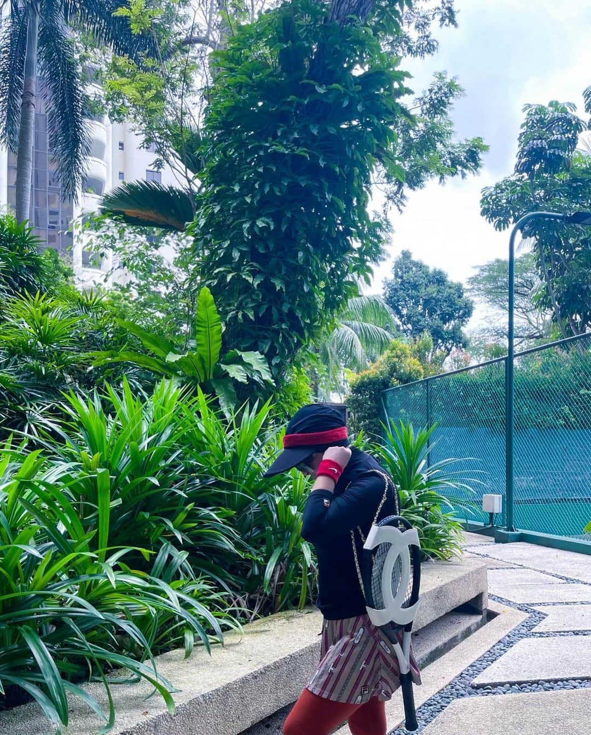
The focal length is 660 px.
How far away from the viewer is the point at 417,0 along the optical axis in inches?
627

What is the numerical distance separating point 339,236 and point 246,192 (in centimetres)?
127

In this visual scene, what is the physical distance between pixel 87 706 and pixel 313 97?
6.97m

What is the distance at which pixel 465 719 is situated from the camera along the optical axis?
3.31 m

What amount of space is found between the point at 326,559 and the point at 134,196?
791cm

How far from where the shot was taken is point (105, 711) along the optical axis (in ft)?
7.69

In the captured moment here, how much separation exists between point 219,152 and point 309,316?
2.27m

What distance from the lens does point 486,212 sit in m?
23.5

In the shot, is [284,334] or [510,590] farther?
[284,334]

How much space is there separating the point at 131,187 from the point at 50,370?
3616 mm

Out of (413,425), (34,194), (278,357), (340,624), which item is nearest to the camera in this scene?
(340,624)

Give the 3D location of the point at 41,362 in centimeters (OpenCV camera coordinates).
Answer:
(-255, -5, 666)

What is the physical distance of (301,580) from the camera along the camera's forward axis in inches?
158

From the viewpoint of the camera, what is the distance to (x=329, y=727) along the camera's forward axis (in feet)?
7.27

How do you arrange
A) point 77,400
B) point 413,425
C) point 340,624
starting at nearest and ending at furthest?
point 340,624 → point 77,400 → point 413,425

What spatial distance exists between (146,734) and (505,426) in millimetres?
8380

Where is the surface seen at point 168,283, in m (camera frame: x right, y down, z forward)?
(-2.37, -1.56, 12.38)

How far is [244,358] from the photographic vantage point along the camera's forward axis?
22.7ft

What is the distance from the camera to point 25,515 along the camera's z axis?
286 centimetres

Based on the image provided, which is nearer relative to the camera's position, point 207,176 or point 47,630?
point 47,630

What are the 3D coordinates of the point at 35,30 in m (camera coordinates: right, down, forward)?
(-7.55, -9.78, 19.23)

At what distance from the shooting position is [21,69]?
21.3 meters
